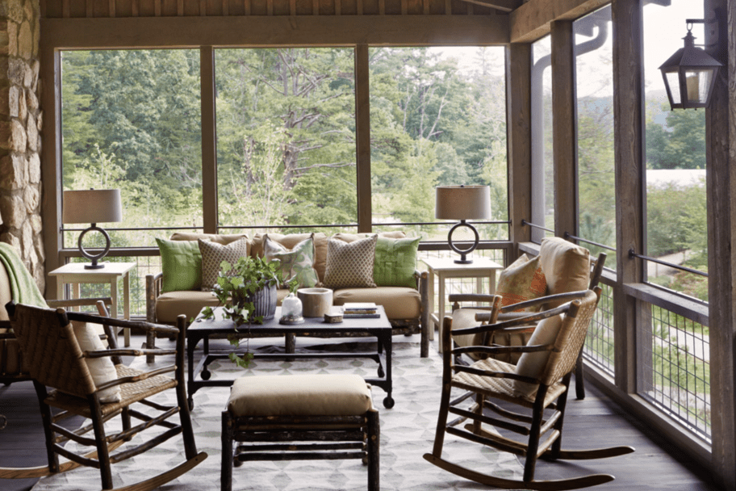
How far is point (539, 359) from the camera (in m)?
3.320
